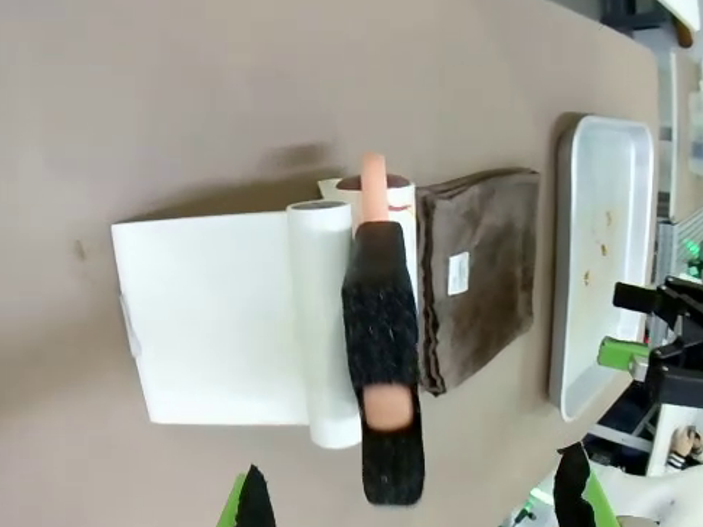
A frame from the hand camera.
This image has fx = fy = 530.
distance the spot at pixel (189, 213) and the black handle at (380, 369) 149 millimeters
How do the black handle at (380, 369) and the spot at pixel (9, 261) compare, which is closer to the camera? The black handle at (380, 369)
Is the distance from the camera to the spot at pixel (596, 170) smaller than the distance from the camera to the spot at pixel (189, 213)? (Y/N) N
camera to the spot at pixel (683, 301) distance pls 380 millimeters
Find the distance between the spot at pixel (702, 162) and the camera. 1588 millimeters
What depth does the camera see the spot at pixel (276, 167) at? 288 millimeters
